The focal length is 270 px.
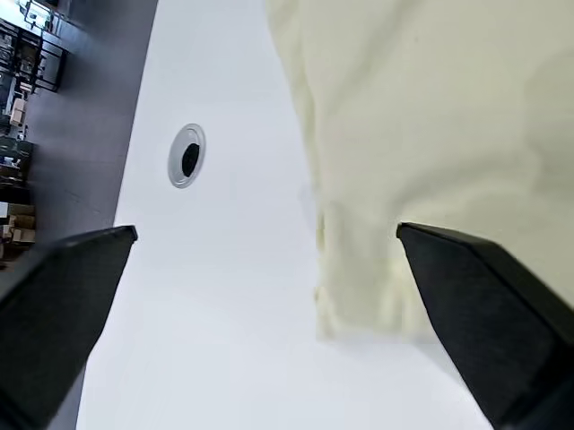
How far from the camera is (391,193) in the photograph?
12.9 cm

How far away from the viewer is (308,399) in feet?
0.500

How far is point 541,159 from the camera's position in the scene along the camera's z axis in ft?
0.307

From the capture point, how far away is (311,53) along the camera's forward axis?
0.611 feet

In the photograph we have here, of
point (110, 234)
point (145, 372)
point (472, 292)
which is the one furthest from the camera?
point (145, 372)

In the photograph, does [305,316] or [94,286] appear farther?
[305,316]

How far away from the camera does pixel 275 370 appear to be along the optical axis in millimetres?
172

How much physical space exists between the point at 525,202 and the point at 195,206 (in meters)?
0.247

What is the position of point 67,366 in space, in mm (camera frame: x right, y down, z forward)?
(-54, 34, 66)

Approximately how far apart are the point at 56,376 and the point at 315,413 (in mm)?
129

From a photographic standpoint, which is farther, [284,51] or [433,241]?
[284,51]

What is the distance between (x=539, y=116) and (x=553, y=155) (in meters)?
0.016

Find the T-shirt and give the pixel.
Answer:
(431, 116)

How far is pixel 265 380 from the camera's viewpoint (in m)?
0.177

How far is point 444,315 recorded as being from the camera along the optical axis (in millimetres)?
73

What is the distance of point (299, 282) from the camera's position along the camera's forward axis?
16.9 cm

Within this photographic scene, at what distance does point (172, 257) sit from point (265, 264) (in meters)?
0.136

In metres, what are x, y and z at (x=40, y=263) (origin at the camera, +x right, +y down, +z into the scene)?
(-0.054, 0.008, 0.060)
